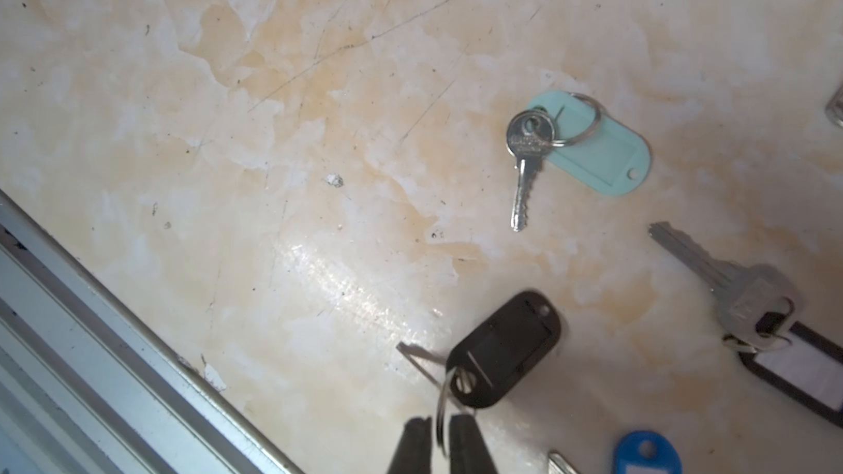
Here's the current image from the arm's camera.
Query: In a straight line, how far is the black-tagged key near <497, 354> from the fingertips? Report lengths in cm. Number only.
Result: 4.2
